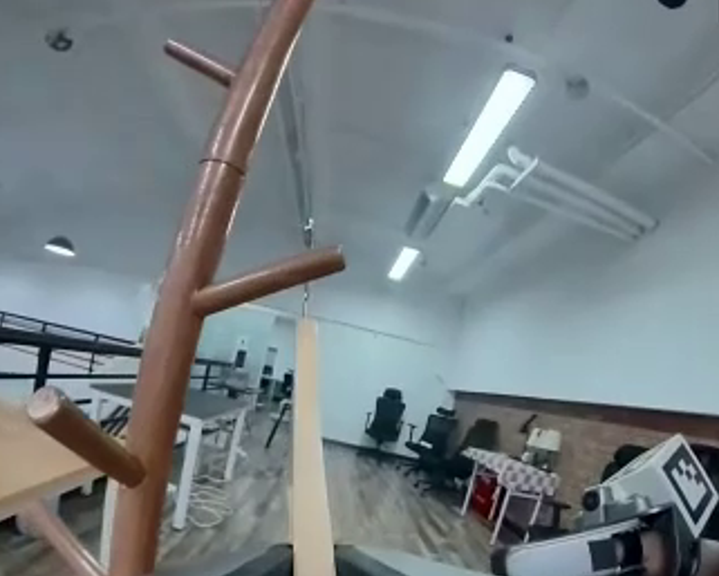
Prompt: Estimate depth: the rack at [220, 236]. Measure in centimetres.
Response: around 19.6 centimetres

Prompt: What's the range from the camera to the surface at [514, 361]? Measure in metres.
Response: around 3.846 metres

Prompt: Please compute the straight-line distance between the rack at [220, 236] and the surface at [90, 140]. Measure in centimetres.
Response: around 463.1 centimetres

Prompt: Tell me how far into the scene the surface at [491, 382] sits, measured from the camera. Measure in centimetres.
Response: around 422.5 centimetres

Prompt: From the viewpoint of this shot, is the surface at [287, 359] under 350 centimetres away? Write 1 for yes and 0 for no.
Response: 0

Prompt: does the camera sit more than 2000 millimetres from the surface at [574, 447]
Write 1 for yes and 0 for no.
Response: 1

